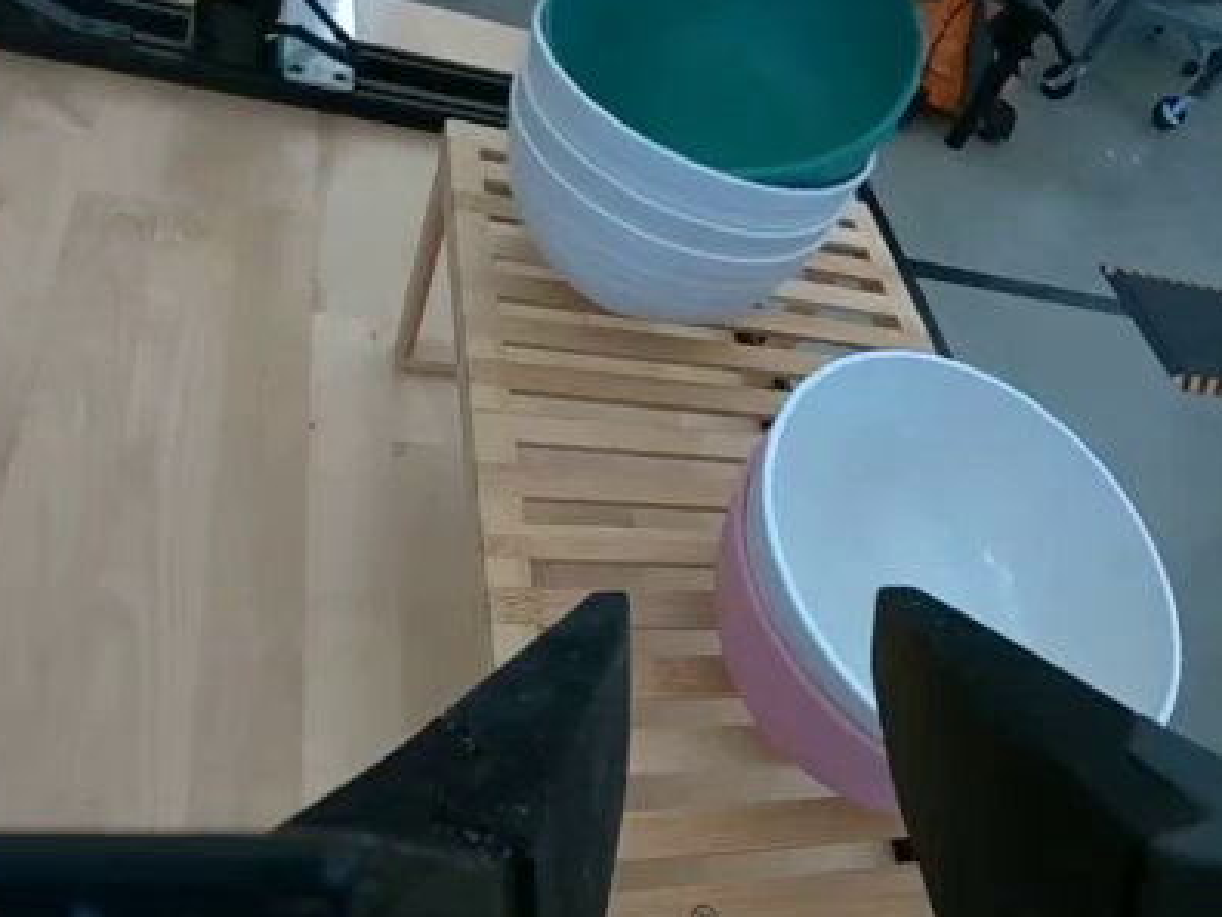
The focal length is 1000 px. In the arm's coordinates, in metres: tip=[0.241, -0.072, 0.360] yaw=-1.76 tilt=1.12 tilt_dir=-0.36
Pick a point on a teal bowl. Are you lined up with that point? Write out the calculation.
Teal bowl: at (732, 29)
Where the gripper would land, going straight down: below the picture
Offset right in the picture: about 0.058 m
Offset up in the picture: about 0.373 m
Picture right, in the arm's axes = (cos(yaw), sin(yaw)) = (cos(-1.76), sin(-1.76)) = (-0.188, -0.982)
Picture up, in the arm's axes = (-sin(yaw), cos(yaw)) = (0.982, -0.188)
Move = offset right * picture right + offset up * picture up = 0.058 * (-0.188, -0.982) + 0.373 * (0.982, -0.188) = (0.355, -0.127) m
New position = tip + move = (0.241, -0.072) + (0.355, -0.127) = (0.596, -0.199) m
Length of the move = sqrt(0.355^2 + (-0.127)^2) = 0.377 m
Lined up (within 0.02 m)? 0.377 >= 0.02, so no
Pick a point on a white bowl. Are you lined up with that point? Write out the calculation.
White bowl: at (933, 492)
Where the gripper would land, going straight down: below the picture
Offset right in the picture: about 0.147 m
Offset up in the picture: about 0.173 m
Picture right, in the arm's axes = (cos(yaw), sin(yaw)) = (cos(-1.76), sin(-1.76)) = (-0.188, -0.982)
Picture up, in the arm's axes = (-sin(yaw), cos(yaw)) = (0.982, -0.188)
Move = offset right * picture right + offset up * picture up = 0.147 * (-0.188, -0.982) + 0.173 * (0.982, -0.188) = (0.142, -0.177) m
New position = tip + move = (0.241, -0.072) + (0.142, -0.177) = (0.383, -0.249) m
Length of the move = sqrt(0.142^2 + (-0.177)^2) = 0.227 m
Lined up (within 0.02 m)? 0.227 >= 0.02, so no
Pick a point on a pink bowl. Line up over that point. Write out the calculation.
Pink bowl: at (810, 730)
Where the gripper would land, going straight down: below the picture
Offset right in the picture: about 0.090 m
Offset up in the picture: about 0.074 m
Picture right, in the arm's axes = (cos(yaw), sin(yaw)) = (cos(-1.76), sin(-1.76)) = (-0.188, -0.982)
Picture up, in the arm's axes = (-sin(yaw), cos(yaw)) = (0.982, -0.188)
Move = offset right * picture right + offset up * picture up = 0.090 * (-0.188, -0.982) + 0.074 * (0.982, -0.188) = (0.056, -0.102) m
New position = tip + move = (0.241, -0.072) + (0.056, -0.102) = (0.297, -0.174) m
Length of the move = sqrt(0.056^2 + (-0.102)^2) = 0.116 m
Lined up before the move (within 0.02 m)? 0.116 >= 0.02, so no
